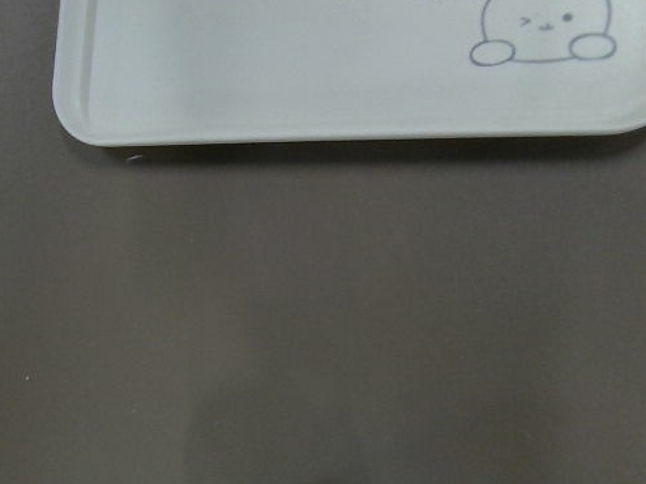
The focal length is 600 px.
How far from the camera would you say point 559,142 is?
0.875ft

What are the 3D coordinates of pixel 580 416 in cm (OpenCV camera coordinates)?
(10.6, 7.2, 25.3)

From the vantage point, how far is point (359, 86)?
29.0 centimetres

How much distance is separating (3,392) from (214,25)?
0.760 ft

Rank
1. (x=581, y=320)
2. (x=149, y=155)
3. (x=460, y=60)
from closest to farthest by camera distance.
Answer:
(x=581, y=320), (x=460, y=60), (x=149, y=155)

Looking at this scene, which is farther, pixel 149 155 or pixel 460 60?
pixel 149 155

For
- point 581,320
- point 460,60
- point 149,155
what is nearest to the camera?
point 581,320

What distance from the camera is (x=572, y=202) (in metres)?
0.26

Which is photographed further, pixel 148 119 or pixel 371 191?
pixel 148 119

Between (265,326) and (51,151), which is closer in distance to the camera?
(265,326)

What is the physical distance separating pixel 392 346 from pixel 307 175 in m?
0.09

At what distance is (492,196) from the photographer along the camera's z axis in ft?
0.89

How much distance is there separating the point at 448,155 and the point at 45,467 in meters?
0.26

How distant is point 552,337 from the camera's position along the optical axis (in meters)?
0.26

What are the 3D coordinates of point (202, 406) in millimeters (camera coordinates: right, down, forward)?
(-60, 82, 294)

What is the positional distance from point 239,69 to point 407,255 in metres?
0.13

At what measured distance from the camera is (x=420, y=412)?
0.27 m

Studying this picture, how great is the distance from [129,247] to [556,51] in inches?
8.88

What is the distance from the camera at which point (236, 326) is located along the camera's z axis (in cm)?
29.4

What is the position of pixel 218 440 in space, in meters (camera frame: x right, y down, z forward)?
(-0.051, 0.097, 0.291)

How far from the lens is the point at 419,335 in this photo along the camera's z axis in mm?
272

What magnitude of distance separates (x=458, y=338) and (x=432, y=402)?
3.1 centimetres

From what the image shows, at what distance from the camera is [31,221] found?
331 millimetres
